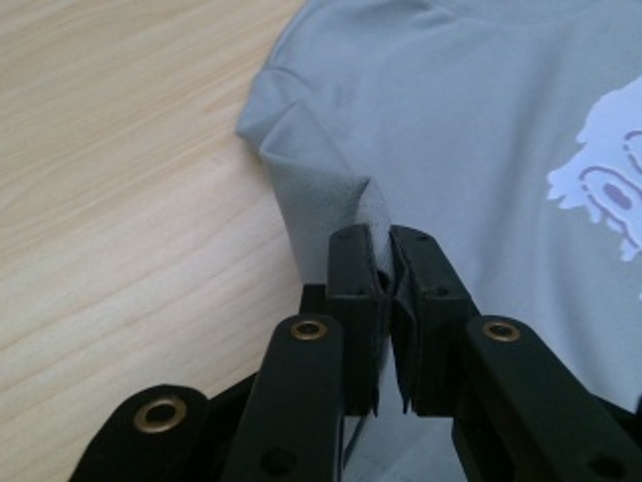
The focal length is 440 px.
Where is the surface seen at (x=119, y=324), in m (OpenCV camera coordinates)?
(-0.076, 0.031, 0.167)

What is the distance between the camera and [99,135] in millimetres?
198

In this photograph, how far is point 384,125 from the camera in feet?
0.645

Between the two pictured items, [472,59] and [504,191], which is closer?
[504,191]

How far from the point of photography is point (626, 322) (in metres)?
0.161

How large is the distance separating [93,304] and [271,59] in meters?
0.131

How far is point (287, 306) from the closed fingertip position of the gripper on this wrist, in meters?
0.064

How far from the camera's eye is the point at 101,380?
0.160 meters

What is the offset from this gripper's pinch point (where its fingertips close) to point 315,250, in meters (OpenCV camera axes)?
(-0.017, -0.004, 0.050)

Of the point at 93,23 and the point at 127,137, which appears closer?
the point at 127,137

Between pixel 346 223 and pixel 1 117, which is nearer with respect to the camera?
pixel 346 223

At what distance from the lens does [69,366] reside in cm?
16.2

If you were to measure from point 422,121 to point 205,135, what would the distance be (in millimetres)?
98

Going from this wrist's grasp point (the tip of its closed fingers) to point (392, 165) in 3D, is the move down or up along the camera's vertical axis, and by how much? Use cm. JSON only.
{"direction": "up", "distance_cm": 4.0}

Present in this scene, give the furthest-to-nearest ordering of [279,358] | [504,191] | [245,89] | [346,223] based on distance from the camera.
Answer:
[245,89]
[504,191]
[346,223]
[279,358]

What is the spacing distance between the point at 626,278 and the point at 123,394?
0.198 metres

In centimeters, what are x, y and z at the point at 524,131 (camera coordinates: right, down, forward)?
(9.4, -5.1, 19.6)

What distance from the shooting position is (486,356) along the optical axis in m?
0.066

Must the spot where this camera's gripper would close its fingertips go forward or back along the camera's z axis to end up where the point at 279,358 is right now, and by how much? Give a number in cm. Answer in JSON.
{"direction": "back", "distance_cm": 4.5}

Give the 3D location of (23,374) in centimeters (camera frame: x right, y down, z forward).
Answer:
(-10.7, 4.8, 16.1)

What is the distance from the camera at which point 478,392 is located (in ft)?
0.219

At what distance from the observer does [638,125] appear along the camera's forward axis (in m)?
0.196

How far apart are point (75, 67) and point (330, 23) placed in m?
0.124

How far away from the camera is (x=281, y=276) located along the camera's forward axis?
17.3 centimetres

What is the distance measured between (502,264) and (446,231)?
2.6 centimetres

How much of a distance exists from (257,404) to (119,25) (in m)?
0.229

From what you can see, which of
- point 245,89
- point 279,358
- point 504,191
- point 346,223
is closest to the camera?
point 279,358
